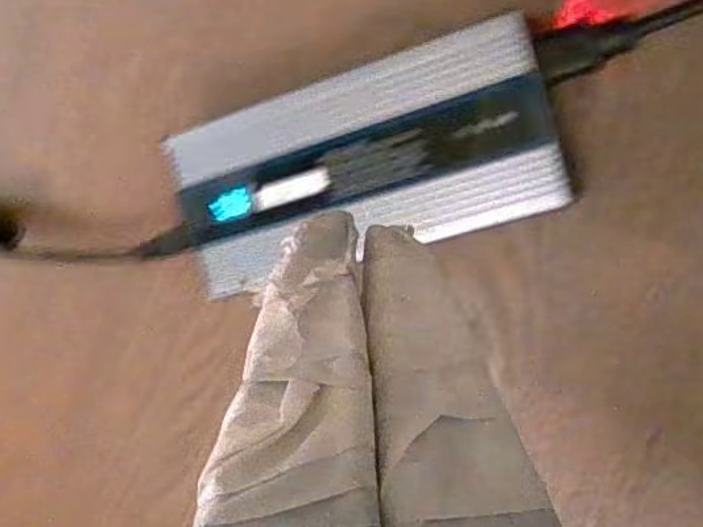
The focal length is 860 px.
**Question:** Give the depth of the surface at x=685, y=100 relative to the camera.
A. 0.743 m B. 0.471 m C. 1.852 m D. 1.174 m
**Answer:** B

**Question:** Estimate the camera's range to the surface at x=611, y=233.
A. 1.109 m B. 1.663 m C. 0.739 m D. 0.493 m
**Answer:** D

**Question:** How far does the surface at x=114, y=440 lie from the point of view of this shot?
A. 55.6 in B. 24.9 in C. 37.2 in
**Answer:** B

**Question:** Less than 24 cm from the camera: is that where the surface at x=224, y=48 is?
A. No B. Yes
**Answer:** A

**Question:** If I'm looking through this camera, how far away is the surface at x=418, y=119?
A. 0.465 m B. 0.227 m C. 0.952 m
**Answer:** A

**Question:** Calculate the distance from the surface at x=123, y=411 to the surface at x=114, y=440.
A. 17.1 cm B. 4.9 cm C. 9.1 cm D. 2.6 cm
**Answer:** D

